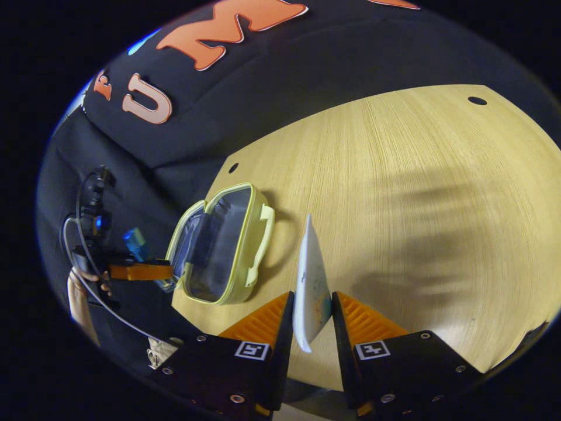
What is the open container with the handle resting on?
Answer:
The light wood-grain table
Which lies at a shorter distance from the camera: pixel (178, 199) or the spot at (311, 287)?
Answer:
the spot at (311, 287)
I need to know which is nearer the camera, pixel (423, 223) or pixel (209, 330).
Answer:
pixel (423, 223)
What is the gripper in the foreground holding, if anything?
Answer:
It is holding a thin, pale, flat object seen nearly edge-on between its two fingers.
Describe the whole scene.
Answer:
A wide fisheye view looks down on a light wood-grain table, with a gripper with black and orange fingers at the bottom. An open yellow-green container with a handle is near the table's left edge, and another device with an orange finger is at the far left. Dark fabric with large orange-red letters lies beyond the table.
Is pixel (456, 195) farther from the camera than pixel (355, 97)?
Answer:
no
